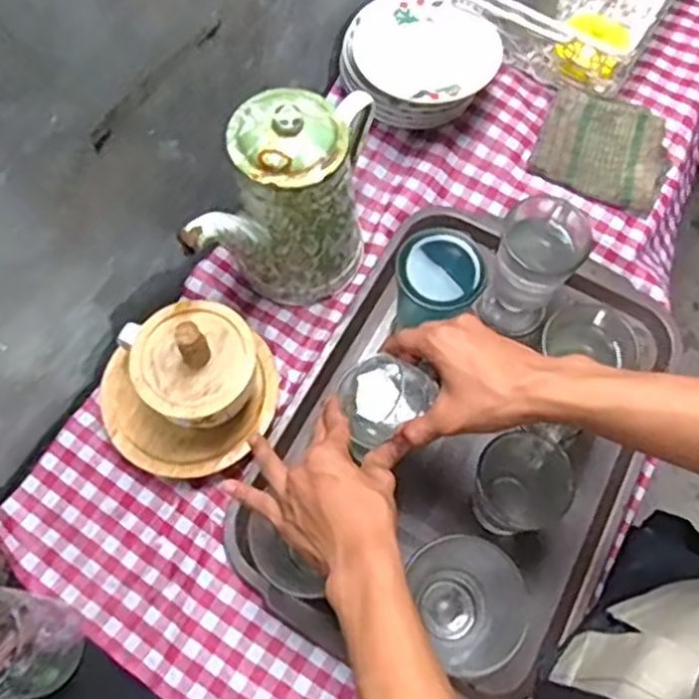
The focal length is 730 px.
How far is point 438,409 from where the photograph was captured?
19.98 inches

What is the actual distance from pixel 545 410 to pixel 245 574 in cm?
30.8

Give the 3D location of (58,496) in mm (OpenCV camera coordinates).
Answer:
(-257, 129, 662)

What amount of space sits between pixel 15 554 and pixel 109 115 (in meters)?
0.38

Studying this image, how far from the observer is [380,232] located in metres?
0.74

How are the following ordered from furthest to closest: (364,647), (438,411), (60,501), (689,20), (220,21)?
(689,20), (60,501), (220,21), (438,411), (364,647)

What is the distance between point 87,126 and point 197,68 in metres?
0.12

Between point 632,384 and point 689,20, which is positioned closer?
point 632,384

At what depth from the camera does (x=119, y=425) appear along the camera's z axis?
0.65 m

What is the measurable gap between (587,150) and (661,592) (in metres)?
0.44

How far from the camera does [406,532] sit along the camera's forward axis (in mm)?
657

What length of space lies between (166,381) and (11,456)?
0.18 metres

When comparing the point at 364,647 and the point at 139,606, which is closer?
the point at 364,647

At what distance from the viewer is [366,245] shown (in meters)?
0.75

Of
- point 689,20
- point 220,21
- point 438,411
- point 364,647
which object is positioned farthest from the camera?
point 689,20

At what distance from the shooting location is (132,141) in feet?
1.85

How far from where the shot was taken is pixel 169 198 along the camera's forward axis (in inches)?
26.18

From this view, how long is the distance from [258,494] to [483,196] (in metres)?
0.39

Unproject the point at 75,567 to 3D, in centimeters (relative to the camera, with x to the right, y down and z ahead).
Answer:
(-23.4, 18.4, 64.2)

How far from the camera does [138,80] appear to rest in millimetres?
528

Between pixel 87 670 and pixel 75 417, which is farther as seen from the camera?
pixel 75 417

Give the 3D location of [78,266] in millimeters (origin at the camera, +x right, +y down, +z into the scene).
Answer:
(-221, -68, 599)

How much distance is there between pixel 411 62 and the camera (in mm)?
719
